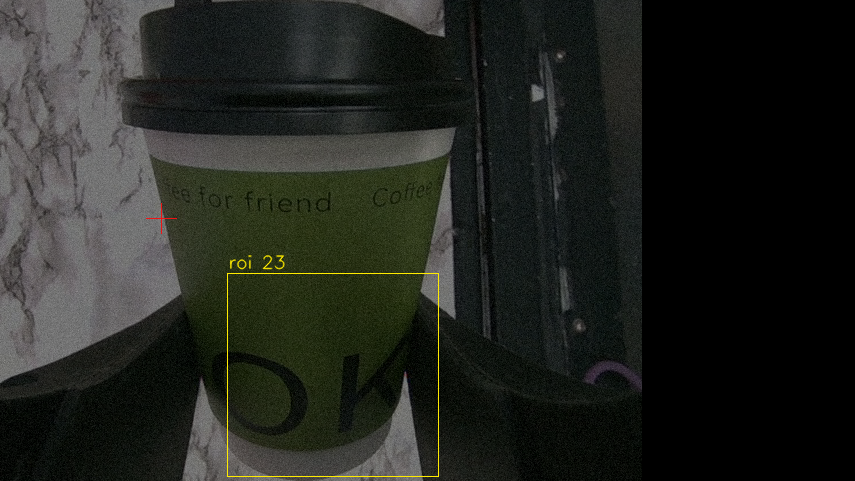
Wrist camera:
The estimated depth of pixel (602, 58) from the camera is 41.5 cm.
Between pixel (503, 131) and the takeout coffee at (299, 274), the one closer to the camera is the takeout coffee at (299, 274).
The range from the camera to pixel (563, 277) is 37.3 cm.
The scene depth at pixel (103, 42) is 31.0 cm.
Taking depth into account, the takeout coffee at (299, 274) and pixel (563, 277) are 34.9 cm apart.
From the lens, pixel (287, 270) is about 9.5 cm away.
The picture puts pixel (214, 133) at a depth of 8.0 cm.
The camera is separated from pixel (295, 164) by 8.3 cm.
